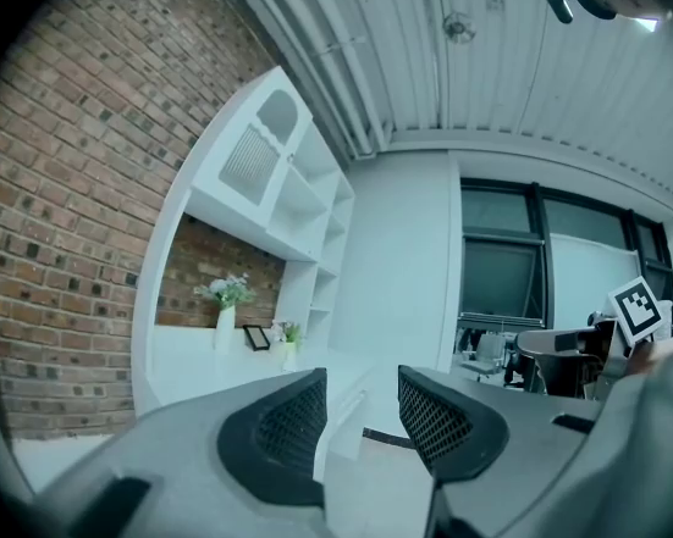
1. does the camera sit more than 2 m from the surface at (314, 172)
no
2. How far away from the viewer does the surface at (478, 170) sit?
roughly 1.53 m
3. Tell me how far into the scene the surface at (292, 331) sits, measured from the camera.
roughly 0.88 m
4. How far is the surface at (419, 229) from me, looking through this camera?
roughly 1.43 m
